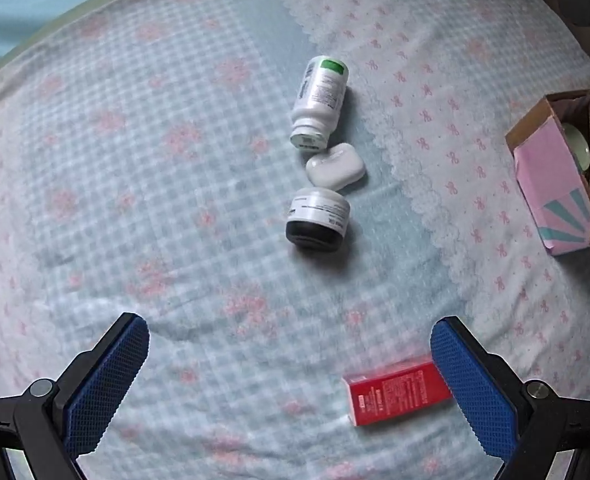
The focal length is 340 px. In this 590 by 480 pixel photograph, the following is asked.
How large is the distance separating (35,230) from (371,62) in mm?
479

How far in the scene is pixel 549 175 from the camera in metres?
0.30

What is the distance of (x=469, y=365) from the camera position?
0.09m

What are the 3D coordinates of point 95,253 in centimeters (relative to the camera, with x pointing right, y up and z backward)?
(-22.0, -1.8, -32.8)

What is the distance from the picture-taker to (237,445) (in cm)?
28.6

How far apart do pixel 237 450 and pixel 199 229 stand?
23.0 centimetres

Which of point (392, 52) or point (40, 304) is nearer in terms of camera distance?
point (40, 304)

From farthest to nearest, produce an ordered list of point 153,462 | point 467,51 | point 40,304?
point 467,51 > point 40,304 > point 153,462

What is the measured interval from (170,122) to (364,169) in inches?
8.97

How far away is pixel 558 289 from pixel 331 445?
1.059ft

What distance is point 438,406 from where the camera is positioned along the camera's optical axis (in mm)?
297

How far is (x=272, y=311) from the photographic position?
0.32 meters

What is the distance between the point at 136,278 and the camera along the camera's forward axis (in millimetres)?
324

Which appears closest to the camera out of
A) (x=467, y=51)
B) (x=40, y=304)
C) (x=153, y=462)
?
(x=153, y=462)

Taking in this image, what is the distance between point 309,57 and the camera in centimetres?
38.4

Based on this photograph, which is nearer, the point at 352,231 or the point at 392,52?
the point at 352,231

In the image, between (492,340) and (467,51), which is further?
(467,51)

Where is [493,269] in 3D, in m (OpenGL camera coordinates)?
(0.224, -0.035, -0.335)

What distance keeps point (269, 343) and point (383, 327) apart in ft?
0.37

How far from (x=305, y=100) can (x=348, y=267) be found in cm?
17.5

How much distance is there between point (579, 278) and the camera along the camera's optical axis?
1.061 ft

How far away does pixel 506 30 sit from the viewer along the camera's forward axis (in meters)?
0.41

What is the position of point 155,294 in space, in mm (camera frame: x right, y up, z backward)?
(-141, -57, -321)
